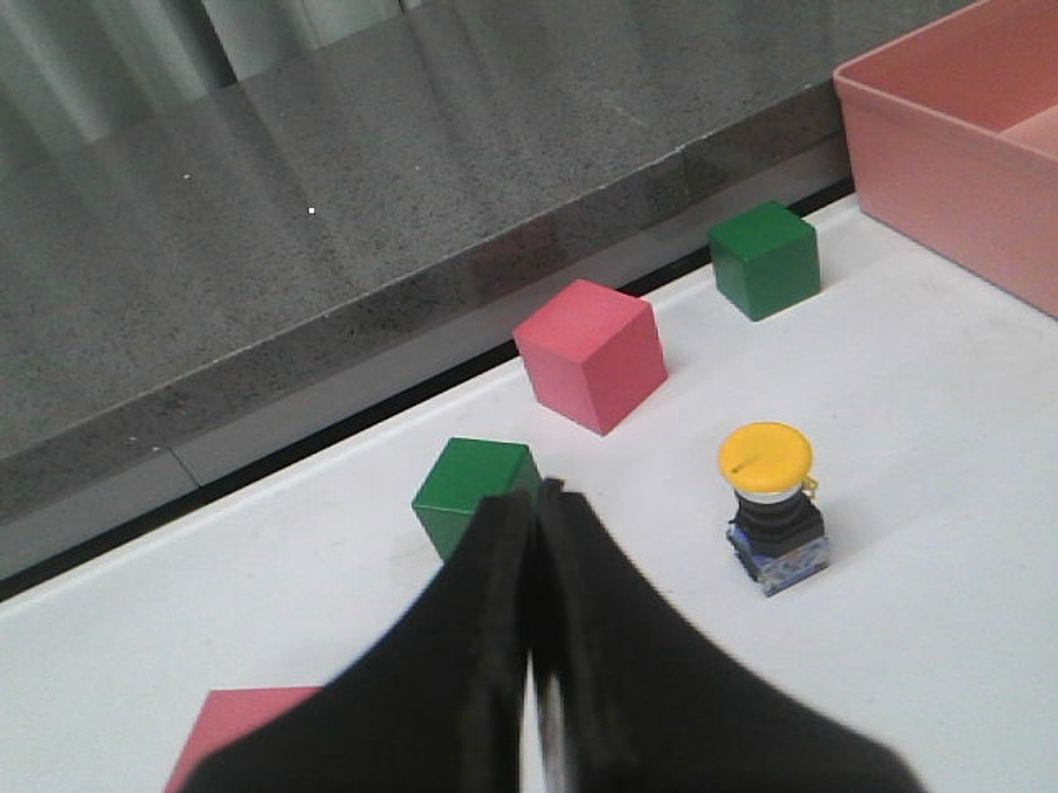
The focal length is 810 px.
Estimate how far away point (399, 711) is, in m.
0.062
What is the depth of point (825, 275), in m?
0.534
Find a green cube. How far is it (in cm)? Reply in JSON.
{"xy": [766, 255], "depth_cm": 49.1}
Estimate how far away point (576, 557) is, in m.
0.093
